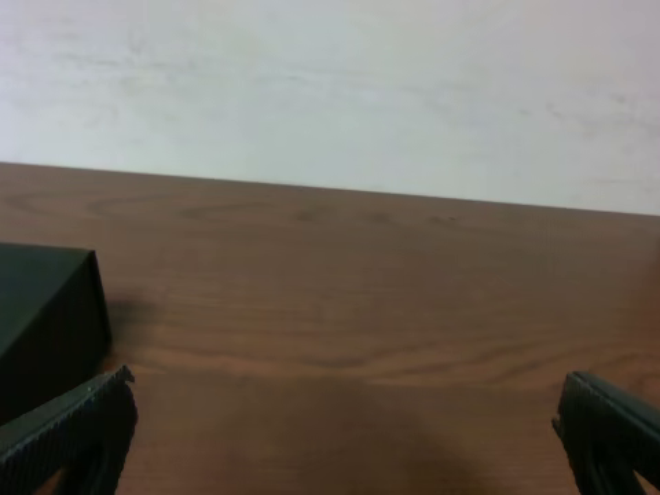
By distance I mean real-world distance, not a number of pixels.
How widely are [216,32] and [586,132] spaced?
48.0 cm

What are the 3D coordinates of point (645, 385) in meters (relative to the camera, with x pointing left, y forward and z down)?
(-0.251, 0.345, 0.110)

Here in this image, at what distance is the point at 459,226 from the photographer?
0.557m

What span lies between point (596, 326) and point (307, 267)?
0.911 ft

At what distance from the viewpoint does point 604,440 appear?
79 mm

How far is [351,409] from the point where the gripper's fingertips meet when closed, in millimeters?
223

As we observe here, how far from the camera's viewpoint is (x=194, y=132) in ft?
1.870

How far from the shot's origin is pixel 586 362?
363mm

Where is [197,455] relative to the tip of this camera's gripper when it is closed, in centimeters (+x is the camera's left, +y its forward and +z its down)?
(8.1, 17.1, 8.9)

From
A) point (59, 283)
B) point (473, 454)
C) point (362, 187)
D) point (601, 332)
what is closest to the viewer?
point (59, 283)

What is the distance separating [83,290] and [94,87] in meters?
0.363

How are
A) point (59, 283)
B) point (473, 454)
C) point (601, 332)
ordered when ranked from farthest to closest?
point (601, 332) > point (473, 454) > point (59, 283)

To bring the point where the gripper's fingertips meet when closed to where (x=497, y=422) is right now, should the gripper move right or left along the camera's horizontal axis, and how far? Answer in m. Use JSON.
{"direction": "right", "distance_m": 0.113}

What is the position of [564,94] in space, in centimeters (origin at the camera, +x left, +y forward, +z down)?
(-29.5, 54.8, -19.3)

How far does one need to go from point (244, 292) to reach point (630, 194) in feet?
1.840

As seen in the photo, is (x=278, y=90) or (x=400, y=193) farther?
(x=400, y=193)

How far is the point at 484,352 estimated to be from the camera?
363 millimetres

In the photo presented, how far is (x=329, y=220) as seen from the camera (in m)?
0.535

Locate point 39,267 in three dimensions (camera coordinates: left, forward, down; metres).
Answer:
(0.174, 0.270, 0.012)

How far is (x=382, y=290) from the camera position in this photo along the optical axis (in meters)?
0.425

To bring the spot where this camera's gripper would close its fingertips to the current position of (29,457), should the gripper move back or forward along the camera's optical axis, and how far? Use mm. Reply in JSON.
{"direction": "back", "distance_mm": 28}

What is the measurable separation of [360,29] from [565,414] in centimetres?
50.6

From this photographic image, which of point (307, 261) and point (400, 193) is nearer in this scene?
point (307, 261)

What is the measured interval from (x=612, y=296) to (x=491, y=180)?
0.731 ft

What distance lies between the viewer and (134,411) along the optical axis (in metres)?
0.100

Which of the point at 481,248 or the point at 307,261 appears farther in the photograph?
the point at 481,248

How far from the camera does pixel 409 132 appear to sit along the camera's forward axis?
0.572 metres
